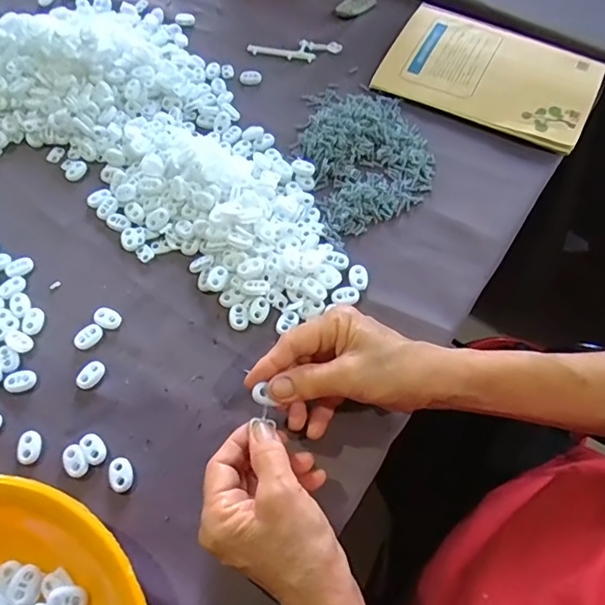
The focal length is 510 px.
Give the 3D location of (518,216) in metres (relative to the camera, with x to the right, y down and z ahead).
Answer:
(0.189, -0.075, 0.443)

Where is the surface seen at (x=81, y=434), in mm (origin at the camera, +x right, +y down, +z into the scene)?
(-159, 95, 363)

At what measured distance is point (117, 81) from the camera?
514mm

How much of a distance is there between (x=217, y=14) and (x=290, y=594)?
0.61m

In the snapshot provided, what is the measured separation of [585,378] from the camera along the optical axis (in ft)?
1.03

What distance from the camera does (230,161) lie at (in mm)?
479

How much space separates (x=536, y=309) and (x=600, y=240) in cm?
15.5

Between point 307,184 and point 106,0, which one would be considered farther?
point 106,0

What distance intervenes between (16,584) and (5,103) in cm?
44.3

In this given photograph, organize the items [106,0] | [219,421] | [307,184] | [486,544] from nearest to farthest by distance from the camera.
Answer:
[486,544] → [219,421] → [307,184] → [106,0]

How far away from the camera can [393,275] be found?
0.43 meters

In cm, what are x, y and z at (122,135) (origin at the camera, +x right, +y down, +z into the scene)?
(-17.4, -16.1, 48.8)

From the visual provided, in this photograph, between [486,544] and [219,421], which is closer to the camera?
[486,544]

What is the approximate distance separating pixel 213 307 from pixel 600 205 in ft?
1.75

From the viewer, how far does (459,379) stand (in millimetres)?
315

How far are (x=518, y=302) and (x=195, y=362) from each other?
61.4 centimetres

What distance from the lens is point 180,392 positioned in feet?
1.25

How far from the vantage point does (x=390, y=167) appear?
483mm

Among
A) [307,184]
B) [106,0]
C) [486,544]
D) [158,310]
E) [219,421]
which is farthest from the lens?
[106,0]

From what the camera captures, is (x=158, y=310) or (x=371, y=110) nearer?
(x=158, y=310)

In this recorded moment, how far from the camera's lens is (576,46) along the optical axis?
55.5 centimetres

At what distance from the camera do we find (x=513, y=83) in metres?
0.51

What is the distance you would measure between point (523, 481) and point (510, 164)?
0.29 m
